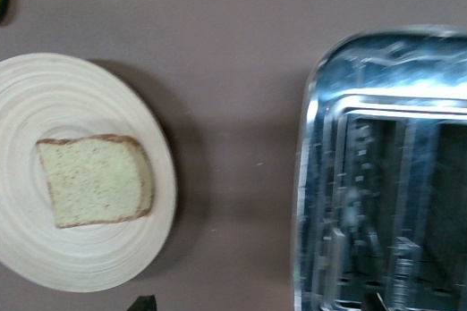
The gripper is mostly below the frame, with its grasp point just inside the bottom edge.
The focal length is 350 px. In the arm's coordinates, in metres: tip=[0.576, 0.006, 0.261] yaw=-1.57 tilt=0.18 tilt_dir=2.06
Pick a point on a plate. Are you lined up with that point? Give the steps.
Plate: pixel (50, 96)
Going straight down, the gripper lands at: (306, 179)
Error right in the image ~ -0.313 m
Error up in the image ~ 0.102 m
Image right, in the arm's axes = (cos(yaw), sin(yaw)) = (cos(-1.57), sin(-1.57)) = (0.001, -1.000)
Image up, in the arm's axes = (-sin(yaw), cos(yaw)) = (1.000, 0.001)
Move = error right * image right + error up * image up = -0.313 * (0.001, -1.000) + 0.102 * (1.000, 0.001) = (0.102, 0.313) m
Target = tip + move = (0.576, 0.006) + (0.102, 0.313) = (0.678, 0.319) m
Distance to move = sqrt(0.102**2 + 0.313**2) = 0.329 m
Lined up (within 0.02 m)? 0.329 >= 0.02, so no
